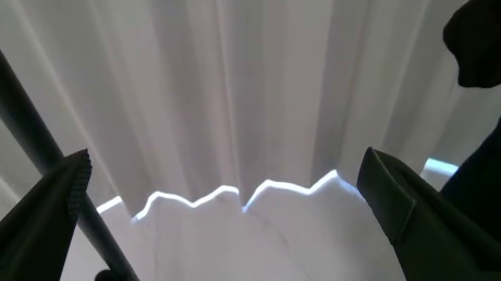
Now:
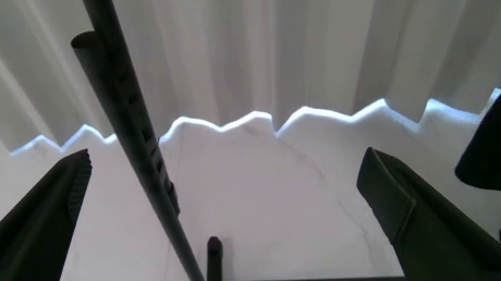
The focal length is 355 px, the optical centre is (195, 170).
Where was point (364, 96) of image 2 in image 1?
[319, 167]
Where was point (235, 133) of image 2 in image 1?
[206, 208]
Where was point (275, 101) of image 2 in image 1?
[240, 175]
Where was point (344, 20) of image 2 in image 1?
[295, 115]
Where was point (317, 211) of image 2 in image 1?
[283, 277]
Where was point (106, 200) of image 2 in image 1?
[92, 276]
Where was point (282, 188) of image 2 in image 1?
[252, 256]
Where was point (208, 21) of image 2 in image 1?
[178, 121]
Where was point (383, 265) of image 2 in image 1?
out of view
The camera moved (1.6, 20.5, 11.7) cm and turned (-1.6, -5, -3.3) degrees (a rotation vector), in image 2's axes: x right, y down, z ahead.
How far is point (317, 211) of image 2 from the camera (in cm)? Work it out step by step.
In image 1: (283, 277)
Lens distortion: small
With the camera's turn undone = (283, 277) rotated by (1.6, 5, 3.3) degrees = (310, 275)
Shift in y = 275 - 211 = 64 px
Pixels from centre = 275 - 170 = 105 px
Depth = (focal length * move down - pixels from centre * move ahead) / shift = (355 * 20.5 - 105 * 11.7) / 64 = (7277.5 - 1228.5) / 64 = 6049 / 64 = 94.5 cm
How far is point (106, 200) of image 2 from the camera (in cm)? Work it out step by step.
In image 1: (92, 276)
Lens distortion: small
With the camera's turn undone = (92, 276) rotated by (1.6, 5, 3.3) degrees = (120, 258)
Shift in y = 258 - 200 = 58 px
Pixels from centre = 258 - 170 = 88 px
Depth = (focal length * move down - pixels from centre * move ahead) / shift = (355 * 20.5 - 88 * 11.7) / 58 = (7277.5 - 1029.6) / 58 = 6247.9 / 58 = 107.7 cm
